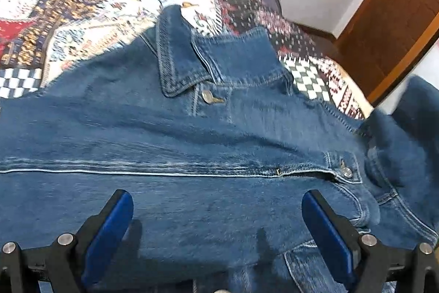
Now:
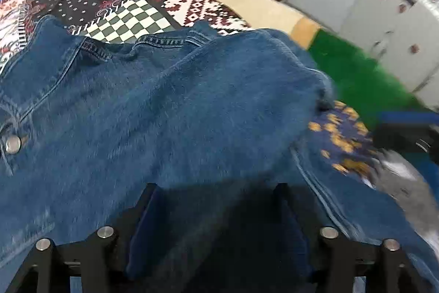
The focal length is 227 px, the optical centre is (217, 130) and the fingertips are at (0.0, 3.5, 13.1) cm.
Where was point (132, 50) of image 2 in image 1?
[310, 101]
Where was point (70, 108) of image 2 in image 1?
[262, 108]
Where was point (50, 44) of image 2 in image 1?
[262, 54]
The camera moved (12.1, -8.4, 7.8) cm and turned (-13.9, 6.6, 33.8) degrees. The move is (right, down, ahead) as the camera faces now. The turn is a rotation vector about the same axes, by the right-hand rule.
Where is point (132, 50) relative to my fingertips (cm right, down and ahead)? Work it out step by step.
In image 1: (310, 101)
Lens distortion: too large to triangulate
Estimated depth ≈ 20.9 cm
Right of the camera ≈ -8.6 cm
Down from the camera ≈ -8.1 cm
From the fingertips = (right, down, depth) - fingertips = (-8.6, -8.1, 20.9) - (0.0, 3.5, 13.1) = (-8.6, -11.6, 7.8) cm
Would the fingertips close on that exact spot? no
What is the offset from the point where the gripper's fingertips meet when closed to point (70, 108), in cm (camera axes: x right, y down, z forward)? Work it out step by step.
In image 1: (262, 108)
Lens distortion: too large to triangulate
Estimated depth ≈ 17.8 cm
Right of the camera ≈ -13.6 cm
Down from the camera ≈ -2.1 cm
From the fingertips = (right, down, depth) - fingertips = (-13.6, -2.1, 17.8) - (0.0, 3.5, 13.1) = (-13.6, -5.6, 4.7) cm
Would the fingertips close on that exact spot? no
